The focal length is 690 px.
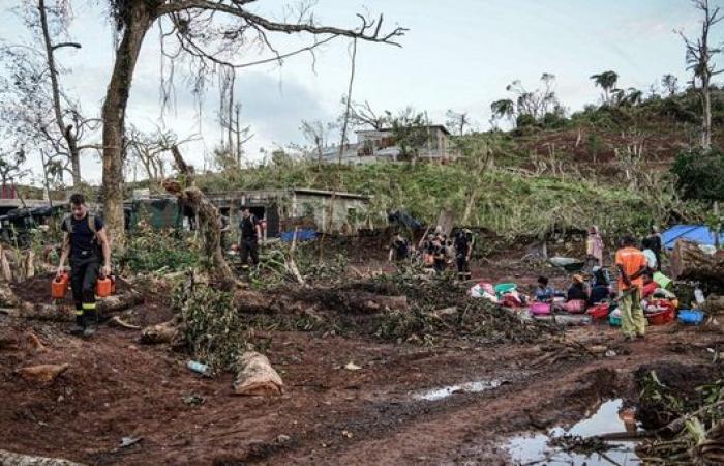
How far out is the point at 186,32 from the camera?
48.7ft

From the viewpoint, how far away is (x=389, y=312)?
989 cm

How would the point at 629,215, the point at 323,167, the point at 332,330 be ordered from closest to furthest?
the point at 332,330, the point at 629,215, the point at 323,167

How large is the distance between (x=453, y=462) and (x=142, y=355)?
3787mm

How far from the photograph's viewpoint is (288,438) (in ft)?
16.4

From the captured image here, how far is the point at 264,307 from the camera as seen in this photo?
9977 millimetres

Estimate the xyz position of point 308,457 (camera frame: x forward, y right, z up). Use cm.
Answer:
(466, -36, -152)

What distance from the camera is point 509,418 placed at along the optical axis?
548 cm

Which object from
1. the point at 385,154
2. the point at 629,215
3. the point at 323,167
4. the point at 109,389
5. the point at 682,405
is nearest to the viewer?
the point at 682,405

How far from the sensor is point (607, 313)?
10992 millimetres

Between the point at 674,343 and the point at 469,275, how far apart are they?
799 cm

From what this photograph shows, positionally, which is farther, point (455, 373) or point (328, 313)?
point (328, 313)

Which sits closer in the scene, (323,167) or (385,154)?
(323,167)

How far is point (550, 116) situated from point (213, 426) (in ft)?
190

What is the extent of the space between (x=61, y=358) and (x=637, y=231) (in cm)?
1963

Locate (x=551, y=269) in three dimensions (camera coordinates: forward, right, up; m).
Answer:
(19.36, 5.34, -1.03)

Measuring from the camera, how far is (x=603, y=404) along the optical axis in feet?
19.8

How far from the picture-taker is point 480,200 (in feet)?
96.0

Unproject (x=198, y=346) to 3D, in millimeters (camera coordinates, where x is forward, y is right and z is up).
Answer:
(7297, -1739, -1201)

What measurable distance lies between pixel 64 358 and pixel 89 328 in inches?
54.7

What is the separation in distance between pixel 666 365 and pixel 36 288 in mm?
8458

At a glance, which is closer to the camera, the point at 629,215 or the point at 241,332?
the point at 241,332

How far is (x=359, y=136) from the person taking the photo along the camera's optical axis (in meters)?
45.5
